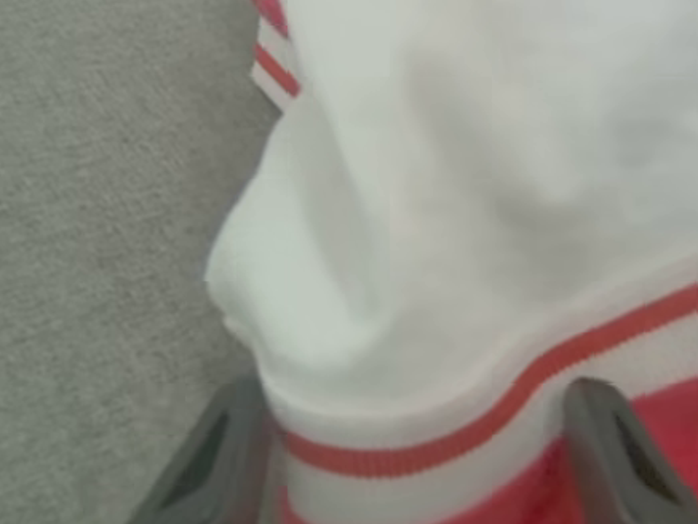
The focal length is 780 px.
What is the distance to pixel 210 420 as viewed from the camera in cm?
9.8

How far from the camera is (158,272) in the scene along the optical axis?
0.468ft

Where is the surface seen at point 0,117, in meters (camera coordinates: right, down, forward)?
(-0.072, -0.029, 0.170)

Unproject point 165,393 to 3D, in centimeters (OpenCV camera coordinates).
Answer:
(-2.9, 2.1, 12.4)

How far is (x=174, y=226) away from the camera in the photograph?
0.498ft

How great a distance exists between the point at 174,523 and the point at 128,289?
0.214 ft

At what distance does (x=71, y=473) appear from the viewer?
0.112m

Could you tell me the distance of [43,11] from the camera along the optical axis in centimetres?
20.4

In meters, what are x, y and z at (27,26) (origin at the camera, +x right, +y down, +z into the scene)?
(-0.076, -0.055, 0.198)

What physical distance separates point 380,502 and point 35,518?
4.9 centimetres

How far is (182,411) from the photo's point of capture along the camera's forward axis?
0.122 metres

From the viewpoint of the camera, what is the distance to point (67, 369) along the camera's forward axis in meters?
0.125

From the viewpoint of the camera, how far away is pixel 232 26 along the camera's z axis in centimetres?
21.0

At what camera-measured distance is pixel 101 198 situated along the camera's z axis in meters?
0.154
